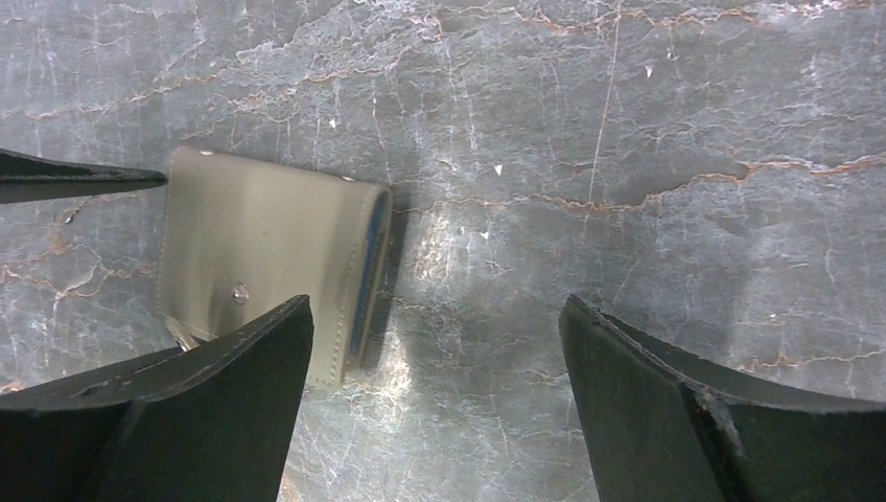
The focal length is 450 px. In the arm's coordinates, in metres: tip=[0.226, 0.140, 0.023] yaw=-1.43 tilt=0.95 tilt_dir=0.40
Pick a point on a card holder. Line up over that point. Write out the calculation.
Card holder: pixel (278, 229)
Spot straight below the gripper: (453, 298)
Offset right in the picture ≈ -0.065 m
Offset up in the picture ≈ 0.025 m
Picture right, in the arm's axes = (cos(yaw), sin(yaw)) = (cos(-1.43), sin(-1.43)) = (0.140, -0.990)
Picture up, in the arm's axes = (-sin(yaw), cos(yaw)) = (0.990, 0.140)
Move = offset right × picture right + offset up × picture up = -0.065 × (0.140, -0.990) + 0.025 × (0.990, 0.140) = (0.016, 0.068) m
Goal = tip + move = (0.226, 0.140) + (0.016, 0.068) = (0.242, 0.208) m
Distance to move = √(0.016² + 0.068²) = 0.070 m
Already lined up (within 0.02 m)? 0.070 ≥ 0.02, so no
